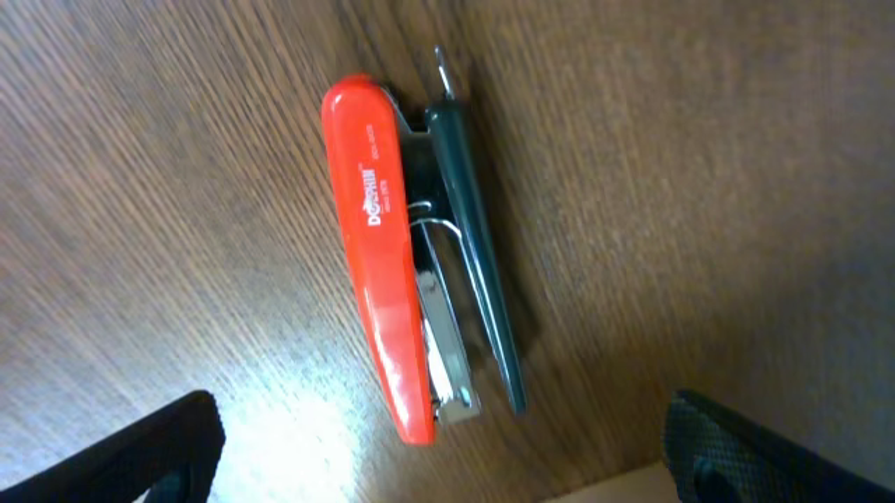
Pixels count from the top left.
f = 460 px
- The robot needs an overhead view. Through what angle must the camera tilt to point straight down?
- 24°
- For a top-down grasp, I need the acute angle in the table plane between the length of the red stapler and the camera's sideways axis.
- 76°
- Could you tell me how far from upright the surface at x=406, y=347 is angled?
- 82°
